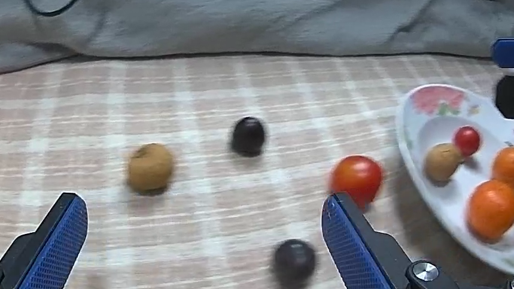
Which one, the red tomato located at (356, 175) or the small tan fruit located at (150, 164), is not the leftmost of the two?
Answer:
the red tomato
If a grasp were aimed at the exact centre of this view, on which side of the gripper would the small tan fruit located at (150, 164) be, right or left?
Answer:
left
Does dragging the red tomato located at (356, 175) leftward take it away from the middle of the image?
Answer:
no
